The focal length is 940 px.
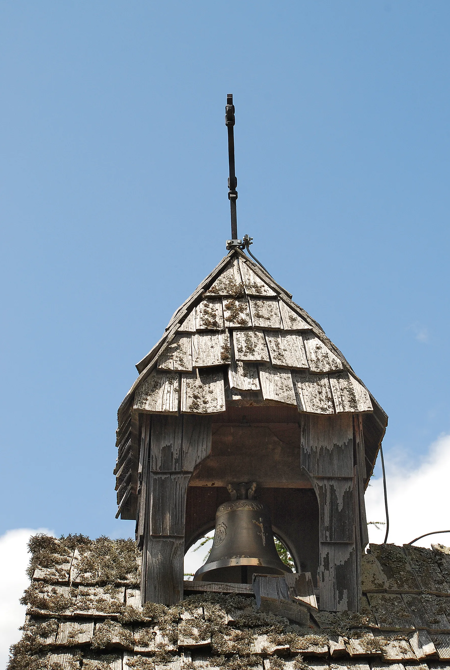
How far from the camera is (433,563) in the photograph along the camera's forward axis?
20.1 ft

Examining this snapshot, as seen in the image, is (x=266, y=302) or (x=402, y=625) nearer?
(x=402, y=625)

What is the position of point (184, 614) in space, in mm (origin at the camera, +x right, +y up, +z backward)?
(-223, -1540, -5172)

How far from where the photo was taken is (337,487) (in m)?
5.70

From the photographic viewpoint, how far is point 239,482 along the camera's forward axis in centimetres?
647

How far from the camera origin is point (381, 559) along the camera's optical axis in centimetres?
604

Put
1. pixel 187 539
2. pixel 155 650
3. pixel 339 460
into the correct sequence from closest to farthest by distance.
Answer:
pixel 155 650 → pixel 339 460 → pixel 187 539

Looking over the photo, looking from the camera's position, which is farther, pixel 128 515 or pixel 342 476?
pixel 128 515

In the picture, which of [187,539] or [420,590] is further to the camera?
[187,539]

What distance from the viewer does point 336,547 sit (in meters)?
5.55

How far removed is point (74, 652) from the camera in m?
4.85

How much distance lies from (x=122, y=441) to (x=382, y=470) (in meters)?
1.78

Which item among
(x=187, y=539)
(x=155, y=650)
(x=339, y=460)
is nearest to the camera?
(x=155, y=650)

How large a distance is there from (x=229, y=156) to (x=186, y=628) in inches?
144

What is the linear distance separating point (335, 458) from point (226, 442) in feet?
3.94

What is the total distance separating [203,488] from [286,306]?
5.26ft

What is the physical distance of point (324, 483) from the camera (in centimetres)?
571

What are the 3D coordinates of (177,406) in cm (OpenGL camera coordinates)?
(-29, -43, -566)

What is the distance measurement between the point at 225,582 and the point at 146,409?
49.0 inches

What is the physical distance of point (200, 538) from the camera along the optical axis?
7.39 metres

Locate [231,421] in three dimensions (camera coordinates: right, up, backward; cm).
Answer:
(5, -64, -686)

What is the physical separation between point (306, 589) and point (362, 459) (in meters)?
0.89

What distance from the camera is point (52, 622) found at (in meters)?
5.06
